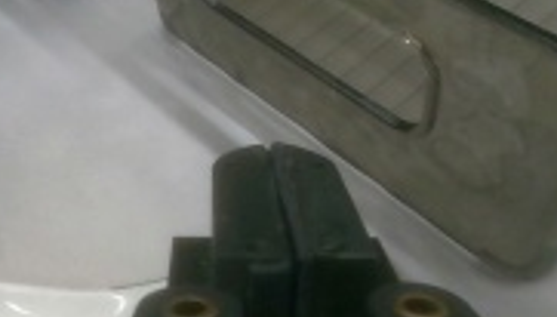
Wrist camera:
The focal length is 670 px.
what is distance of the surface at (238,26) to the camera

7.5 inches

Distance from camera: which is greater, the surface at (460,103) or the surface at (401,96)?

The surface at (401,96)

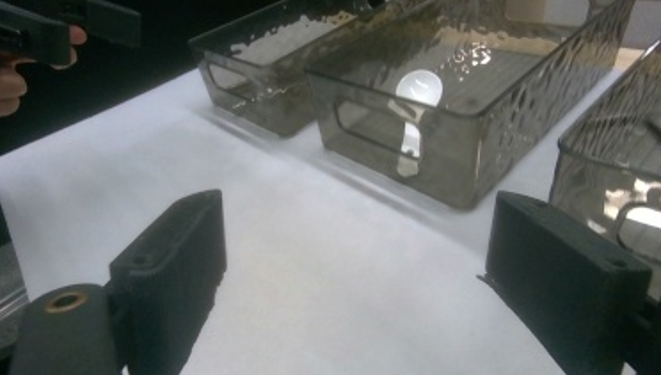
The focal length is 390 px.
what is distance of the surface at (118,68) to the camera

42.5 inches

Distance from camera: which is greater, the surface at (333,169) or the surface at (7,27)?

The surface at (333,169)

